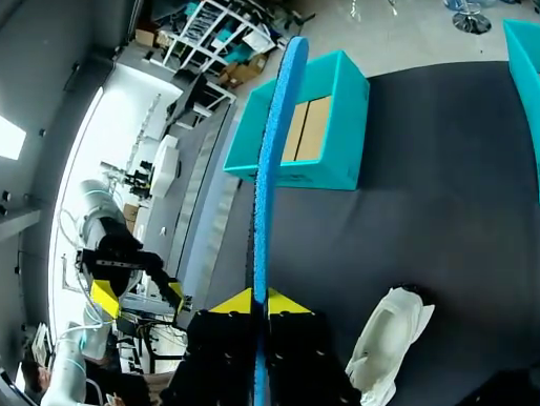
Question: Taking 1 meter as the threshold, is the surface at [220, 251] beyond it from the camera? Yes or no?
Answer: no

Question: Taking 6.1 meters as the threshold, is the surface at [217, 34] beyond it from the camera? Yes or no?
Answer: no

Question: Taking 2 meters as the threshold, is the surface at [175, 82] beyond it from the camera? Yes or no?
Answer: yes

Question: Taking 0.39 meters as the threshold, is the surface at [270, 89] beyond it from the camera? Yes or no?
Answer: yes

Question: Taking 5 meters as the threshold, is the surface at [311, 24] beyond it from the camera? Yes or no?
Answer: no

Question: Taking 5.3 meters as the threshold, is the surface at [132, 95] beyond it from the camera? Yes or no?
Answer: no

